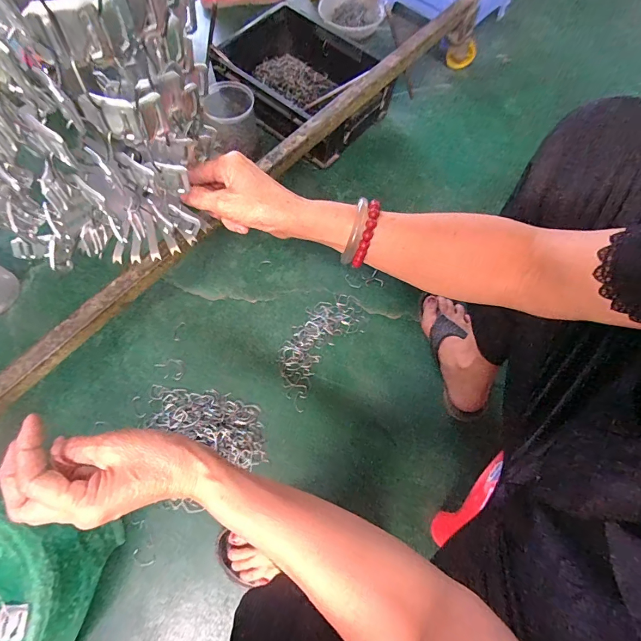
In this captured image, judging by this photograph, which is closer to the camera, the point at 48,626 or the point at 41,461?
the point at 41,461

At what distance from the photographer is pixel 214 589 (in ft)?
1.84

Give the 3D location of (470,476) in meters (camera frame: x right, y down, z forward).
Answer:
(0.226, 0.235, 0.582)

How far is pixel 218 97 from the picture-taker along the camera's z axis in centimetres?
84.1

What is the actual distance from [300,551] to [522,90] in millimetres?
1230

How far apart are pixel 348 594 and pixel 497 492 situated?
10.03 inches

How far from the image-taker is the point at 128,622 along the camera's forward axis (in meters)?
0.55

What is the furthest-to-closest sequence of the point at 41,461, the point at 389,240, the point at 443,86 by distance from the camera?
1. the point at 443,86
2. the point at 389,240
3. the point at 41,461

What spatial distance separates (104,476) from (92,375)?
48.4cm

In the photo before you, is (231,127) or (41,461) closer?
(41,461)

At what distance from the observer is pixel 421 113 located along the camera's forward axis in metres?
0.92

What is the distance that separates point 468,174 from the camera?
2.864 feet

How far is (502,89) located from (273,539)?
120.2 cm

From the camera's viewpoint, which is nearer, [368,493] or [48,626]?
[48,626]

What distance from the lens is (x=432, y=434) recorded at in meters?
0.64

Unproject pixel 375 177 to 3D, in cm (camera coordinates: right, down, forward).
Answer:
(12.6, -32.8, 86.4)

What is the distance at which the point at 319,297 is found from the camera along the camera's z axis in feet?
2.40

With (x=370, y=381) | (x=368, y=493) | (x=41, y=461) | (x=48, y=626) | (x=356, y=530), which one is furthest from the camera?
(x=370, y=381)

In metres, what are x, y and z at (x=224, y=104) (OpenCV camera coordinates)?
(-0.222, -0.496, 0.855)

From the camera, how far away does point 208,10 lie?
1.00 metres

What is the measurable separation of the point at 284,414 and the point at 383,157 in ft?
2.02

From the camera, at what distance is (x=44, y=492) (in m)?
0.24

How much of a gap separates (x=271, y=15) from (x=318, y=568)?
1090 mm
